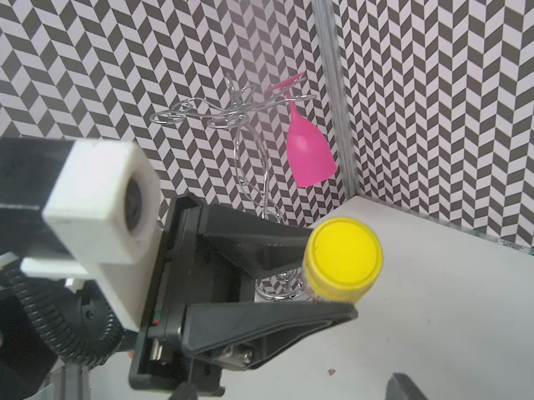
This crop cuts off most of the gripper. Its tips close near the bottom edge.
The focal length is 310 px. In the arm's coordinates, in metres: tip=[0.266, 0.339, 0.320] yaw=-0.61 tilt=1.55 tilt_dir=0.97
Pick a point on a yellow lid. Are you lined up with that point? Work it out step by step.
Yellow lid: at (344, 253)
Where the gripper would land if lowered vertically: below the picture
Offset right in the picture ≈ 0.029 m
Offset up in the picture ≈ 0.053 m
Picture right, in the arm's axes = (cos(yaw), sin(yaw)) = (cos(-0.61), sin(-0.61)) = (0.820, -0.573)
Picture up, in the arm's axes = (-sin(yaw), cos(yaw)) = (0.573, 0.820)
Move = offset right × picture right + offset up × picture up = 0.029 × (0.820, -0.573) + 0.053 × (0.573, 0.820) = (0.054, 0.027) m
Target = tip + move = (0.266, 0.339) + (0.054, 0.027) = (0.320, 0.366) m
Length of the move = √(0.054² + 0.027²) = 0.060 m
Lined up (within 0.02 m)? 0.060 ≥ 0.02, so no
